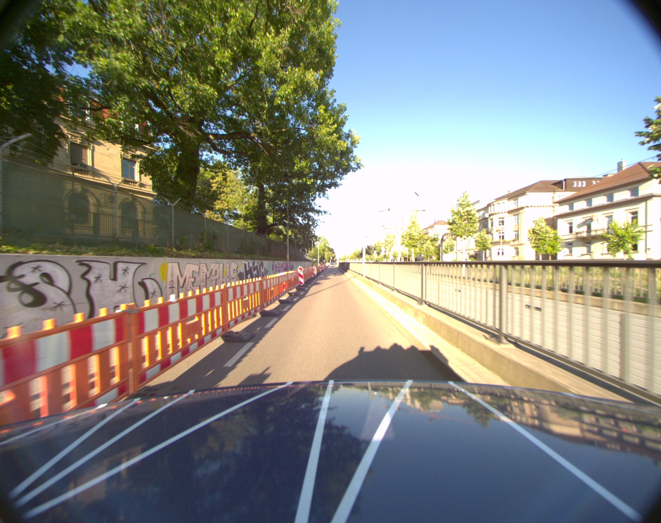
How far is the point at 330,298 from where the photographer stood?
10.7m

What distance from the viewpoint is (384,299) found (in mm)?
8204

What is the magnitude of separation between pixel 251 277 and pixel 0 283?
10.6 metres

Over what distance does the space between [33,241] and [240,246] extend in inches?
446

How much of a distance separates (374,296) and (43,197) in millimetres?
10084

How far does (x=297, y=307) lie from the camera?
8.74 m

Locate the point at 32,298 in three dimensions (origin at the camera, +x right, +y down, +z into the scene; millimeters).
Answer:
(-4895, 564, 3790)

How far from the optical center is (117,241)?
7.22 meters

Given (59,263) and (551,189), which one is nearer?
(59,263)

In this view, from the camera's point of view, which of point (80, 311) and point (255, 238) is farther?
point (255, 238)

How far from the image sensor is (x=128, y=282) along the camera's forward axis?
556 centimetres

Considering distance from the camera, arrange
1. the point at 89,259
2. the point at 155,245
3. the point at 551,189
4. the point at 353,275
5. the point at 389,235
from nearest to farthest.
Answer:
the point at 89,259
the point at 155,245
the point at 353,275
the point at 389,235
the point at 551,189

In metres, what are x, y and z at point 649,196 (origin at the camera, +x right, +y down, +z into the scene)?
(41.11, -8.75, 30.08)

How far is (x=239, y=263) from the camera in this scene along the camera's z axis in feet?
39.7

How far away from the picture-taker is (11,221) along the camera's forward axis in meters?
4.83

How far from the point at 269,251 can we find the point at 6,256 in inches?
765

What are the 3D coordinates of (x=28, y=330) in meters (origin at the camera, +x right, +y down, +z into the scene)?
(-4.90, 1.07, 3.76)

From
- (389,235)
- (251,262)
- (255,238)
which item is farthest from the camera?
(389,235)

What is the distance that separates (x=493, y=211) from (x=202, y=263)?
6877cm

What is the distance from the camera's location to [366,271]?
14.4 meters

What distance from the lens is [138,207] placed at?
315 inches

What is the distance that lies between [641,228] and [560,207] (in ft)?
41.2

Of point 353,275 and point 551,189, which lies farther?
point 551,189
